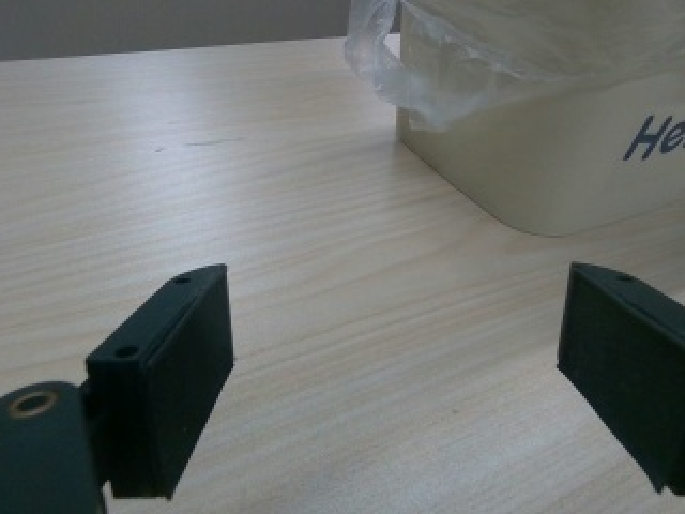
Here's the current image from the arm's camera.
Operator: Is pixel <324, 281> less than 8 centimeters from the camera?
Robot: No
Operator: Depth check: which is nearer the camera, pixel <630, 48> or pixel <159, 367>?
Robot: Pixel <159, 367>
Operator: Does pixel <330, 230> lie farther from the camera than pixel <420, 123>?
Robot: No
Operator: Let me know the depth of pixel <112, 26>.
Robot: 136 centimeters
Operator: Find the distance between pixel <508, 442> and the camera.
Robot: 14 centimeters
